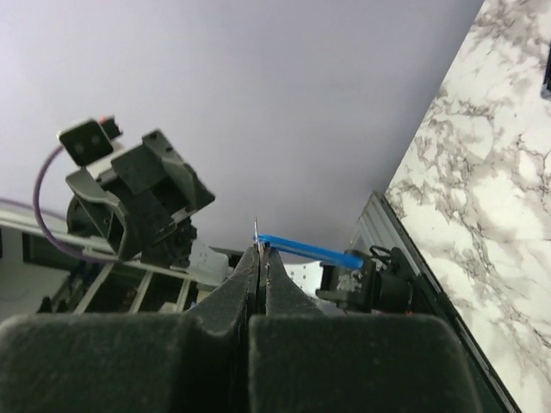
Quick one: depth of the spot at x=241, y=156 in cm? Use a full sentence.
Measured from the camera, the spot at x=241, y=156 is 73.6 cm away.
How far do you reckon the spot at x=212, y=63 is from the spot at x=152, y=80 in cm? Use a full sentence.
The estimated distance from the spot at x=152, y=80 to the spot at x=212, y=63 is 12.2 cm.
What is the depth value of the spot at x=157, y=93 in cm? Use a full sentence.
In this image, the depth of the spot at x=157, y=93 is roughly 66.3 cm.
